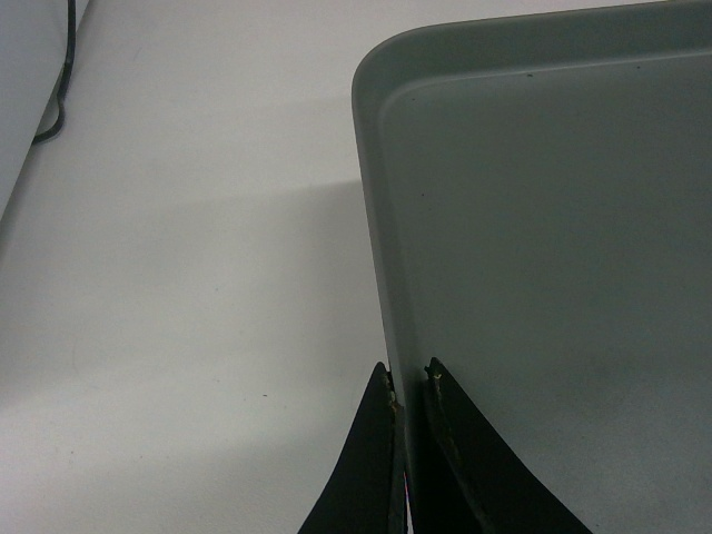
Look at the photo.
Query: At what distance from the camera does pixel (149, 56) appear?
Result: 32.4 cm.
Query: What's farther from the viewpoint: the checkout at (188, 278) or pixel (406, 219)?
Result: The checkout at (188, 278).
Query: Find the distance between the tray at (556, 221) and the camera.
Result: 12.8 cm.
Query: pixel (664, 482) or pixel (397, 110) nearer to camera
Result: Pixel (664, 482).
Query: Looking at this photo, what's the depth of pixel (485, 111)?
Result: 15.2 cm.
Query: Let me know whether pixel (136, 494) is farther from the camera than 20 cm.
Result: No.
